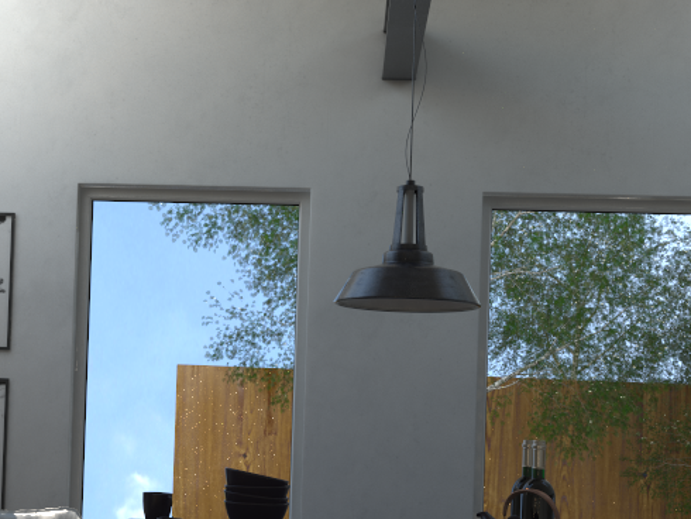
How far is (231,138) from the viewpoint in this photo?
520 centimetres

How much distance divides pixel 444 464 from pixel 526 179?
1201 mm

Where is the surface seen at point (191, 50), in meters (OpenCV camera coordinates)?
(-0.64, -0.87, 5.25)

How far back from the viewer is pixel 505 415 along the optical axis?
16.8 feet

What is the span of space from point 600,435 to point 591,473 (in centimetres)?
16

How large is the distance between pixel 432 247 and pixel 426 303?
1.26 metres

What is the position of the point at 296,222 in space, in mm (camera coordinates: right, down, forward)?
(-204, -154, 5248)

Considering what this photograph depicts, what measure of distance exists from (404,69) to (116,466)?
2.02 meters

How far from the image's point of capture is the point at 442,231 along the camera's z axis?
5.15m

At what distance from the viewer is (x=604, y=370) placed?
16.9ft

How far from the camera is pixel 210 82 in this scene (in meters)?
5.23

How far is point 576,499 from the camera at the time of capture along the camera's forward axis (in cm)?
508

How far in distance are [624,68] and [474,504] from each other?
6.09ft

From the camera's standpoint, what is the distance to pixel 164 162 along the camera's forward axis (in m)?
5.19

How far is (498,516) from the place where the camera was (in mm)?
5066

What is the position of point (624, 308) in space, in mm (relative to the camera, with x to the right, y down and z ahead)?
(1120, 207, 5181)

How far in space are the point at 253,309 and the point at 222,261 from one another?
242 mm

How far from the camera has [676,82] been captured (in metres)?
5.22
